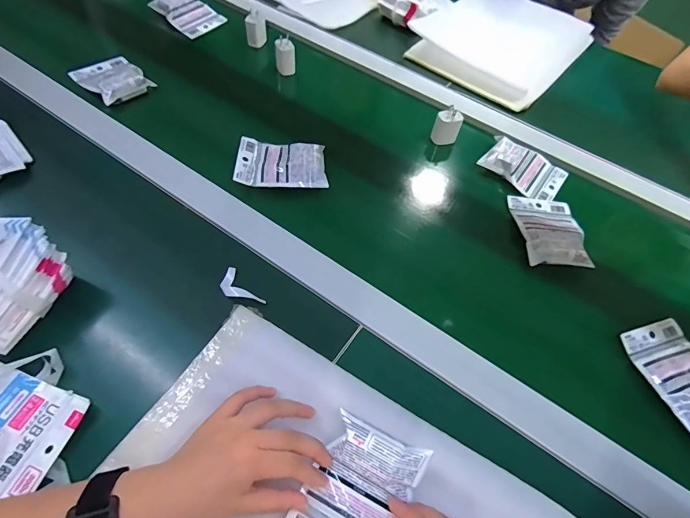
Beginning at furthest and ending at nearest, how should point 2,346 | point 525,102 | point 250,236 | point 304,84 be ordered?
point 304,84 > point 525,102 > point 250,236 > point 2,346

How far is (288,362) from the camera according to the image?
1.370 ft

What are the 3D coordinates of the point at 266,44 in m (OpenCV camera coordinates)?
(-0.161, -0.435, 0.801)

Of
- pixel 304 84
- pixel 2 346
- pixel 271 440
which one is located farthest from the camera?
pixel 304 84

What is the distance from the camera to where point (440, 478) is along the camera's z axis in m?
0.367

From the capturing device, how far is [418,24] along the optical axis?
30.89 inches

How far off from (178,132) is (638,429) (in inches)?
40.19

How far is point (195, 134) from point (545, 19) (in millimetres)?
842

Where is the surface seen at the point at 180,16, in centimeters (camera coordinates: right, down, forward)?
(-33.0, -48.6, 79.2)

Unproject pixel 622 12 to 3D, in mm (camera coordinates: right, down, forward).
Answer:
(709, -628, 1000)

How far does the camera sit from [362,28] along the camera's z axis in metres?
0.850

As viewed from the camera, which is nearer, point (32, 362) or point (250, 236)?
point (32, 362)

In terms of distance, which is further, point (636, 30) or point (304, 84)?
point (636, 30)

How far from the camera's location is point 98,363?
1.356 feet

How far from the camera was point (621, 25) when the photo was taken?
3.422 feet

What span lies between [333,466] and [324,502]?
3.1cm

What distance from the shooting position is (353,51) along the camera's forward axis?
764 mm

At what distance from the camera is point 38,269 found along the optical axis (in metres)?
0.398

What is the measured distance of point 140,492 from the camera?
30.2 centimetres

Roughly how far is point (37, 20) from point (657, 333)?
171.2cm

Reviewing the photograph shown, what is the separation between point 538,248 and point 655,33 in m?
0.951

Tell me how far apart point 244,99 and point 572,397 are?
0.961 meters

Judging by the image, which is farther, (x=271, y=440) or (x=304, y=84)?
(x=304, y=84)
